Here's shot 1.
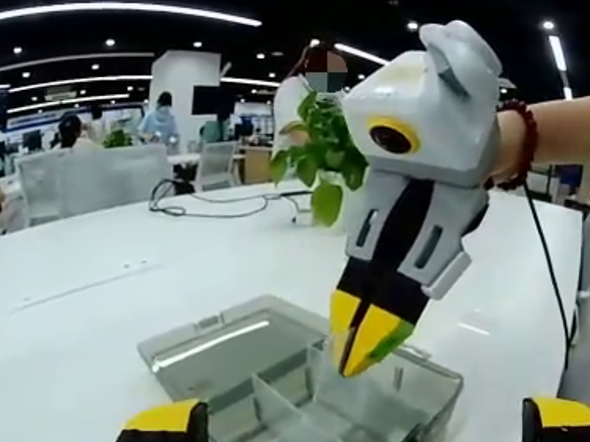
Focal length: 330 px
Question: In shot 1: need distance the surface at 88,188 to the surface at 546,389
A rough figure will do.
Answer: about 49 inches

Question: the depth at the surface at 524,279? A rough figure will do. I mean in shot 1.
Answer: about 19 inches

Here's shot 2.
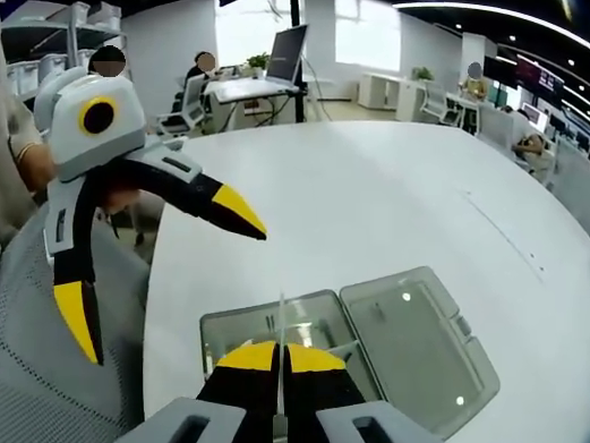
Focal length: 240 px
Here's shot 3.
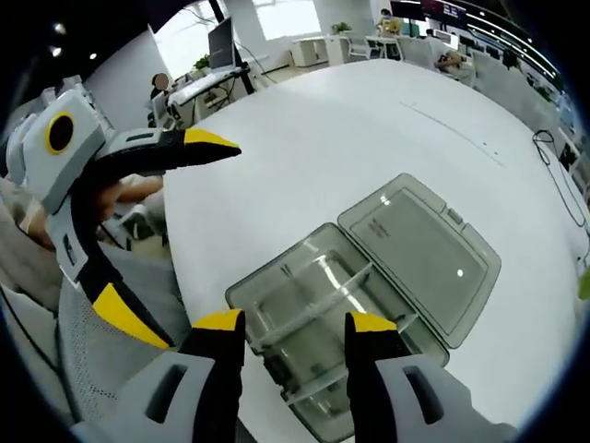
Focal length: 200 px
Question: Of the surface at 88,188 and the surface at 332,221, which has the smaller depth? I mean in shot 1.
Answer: the surface at 332,221

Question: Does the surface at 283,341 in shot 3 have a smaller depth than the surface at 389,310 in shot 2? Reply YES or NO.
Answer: YES

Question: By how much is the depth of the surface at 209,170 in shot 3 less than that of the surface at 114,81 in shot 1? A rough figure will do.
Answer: 194 inches

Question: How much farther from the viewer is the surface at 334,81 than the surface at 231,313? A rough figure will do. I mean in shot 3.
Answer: about 16 inches

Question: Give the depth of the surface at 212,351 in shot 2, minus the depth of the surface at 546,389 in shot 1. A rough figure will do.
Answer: -2 inches

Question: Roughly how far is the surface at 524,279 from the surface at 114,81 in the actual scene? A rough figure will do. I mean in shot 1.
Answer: about 269 inches

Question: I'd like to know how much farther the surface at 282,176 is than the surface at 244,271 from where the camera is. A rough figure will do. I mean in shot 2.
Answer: about 7 inches

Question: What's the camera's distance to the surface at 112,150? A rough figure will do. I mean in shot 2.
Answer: about 5 inches

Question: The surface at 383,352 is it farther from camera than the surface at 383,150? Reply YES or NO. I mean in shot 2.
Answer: NO

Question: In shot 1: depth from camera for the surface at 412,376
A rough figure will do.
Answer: about 9 inches

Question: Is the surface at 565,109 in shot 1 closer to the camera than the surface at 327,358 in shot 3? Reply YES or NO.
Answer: NO

